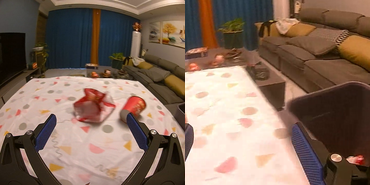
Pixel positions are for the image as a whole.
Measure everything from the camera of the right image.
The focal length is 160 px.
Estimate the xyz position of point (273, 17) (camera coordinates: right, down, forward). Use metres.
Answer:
(-0.041, -1.642, 3.260)

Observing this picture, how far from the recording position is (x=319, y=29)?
6.970 feet

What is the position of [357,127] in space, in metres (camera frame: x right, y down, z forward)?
(0.224, 0.095, 0.394)

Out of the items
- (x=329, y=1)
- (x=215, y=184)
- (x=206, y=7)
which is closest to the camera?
(x=215, y=184)

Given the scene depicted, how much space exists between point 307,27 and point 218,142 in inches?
92.69

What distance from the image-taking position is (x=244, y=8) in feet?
9.528

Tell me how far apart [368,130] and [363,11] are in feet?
6.554

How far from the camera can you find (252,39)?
10.673 ft

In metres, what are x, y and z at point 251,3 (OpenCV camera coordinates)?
(-0.460, -1.850, 2.924)

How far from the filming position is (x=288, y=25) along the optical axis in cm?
249.7

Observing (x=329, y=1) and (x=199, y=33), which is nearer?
(x=329, y=1)

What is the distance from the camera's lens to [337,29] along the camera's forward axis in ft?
6.533

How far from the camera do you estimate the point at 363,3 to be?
1656 millimetres

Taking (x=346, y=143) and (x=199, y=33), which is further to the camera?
(x=199, y=33)

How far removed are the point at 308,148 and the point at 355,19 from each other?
2.112 meters

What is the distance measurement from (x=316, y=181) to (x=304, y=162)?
0.063ft

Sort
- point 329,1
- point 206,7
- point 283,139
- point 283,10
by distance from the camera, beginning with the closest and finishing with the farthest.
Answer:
1. point 283,139
2. point 329,1
3. point 206,7
4. point 283,10

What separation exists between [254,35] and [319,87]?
233.5 centimetres

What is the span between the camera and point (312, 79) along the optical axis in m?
1.478

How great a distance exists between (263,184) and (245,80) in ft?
1.169

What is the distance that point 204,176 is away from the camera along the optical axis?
0.201 meters

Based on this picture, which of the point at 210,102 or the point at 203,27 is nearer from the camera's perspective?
the point at 210,102

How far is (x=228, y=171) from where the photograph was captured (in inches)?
8.50
